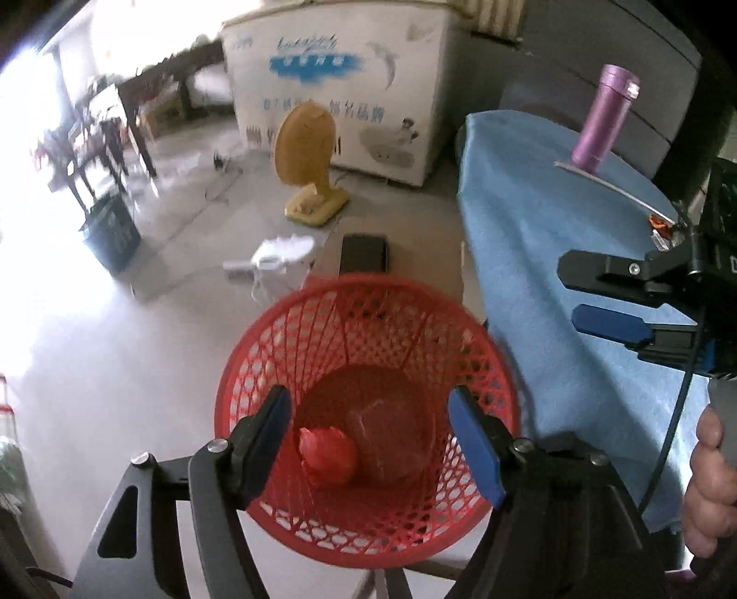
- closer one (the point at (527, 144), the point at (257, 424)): The point at (257, 424)
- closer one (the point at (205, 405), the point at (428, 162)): The point at (205, 405)
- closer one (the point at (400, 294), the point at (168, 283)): The point at (400, 294)
